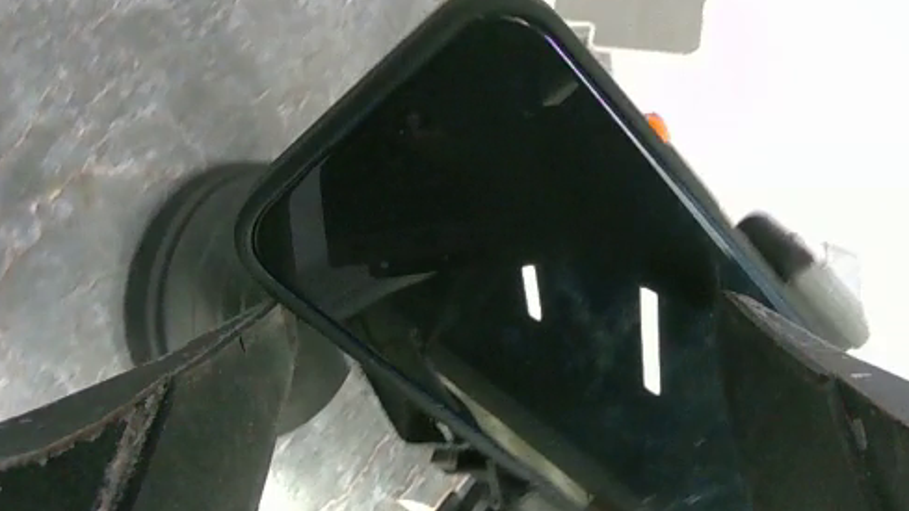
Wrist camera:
<question>In the direction the gripper is pointing, how far off is the phone at (486,225), in millimetres? No need to be exact. Just the number.</question>
<answer>8</answer>
<question>Gripper pointing at the phone at (486,225) with under 30 millimetres of offset from its axis?</question>
<answer>Yes.</answer>
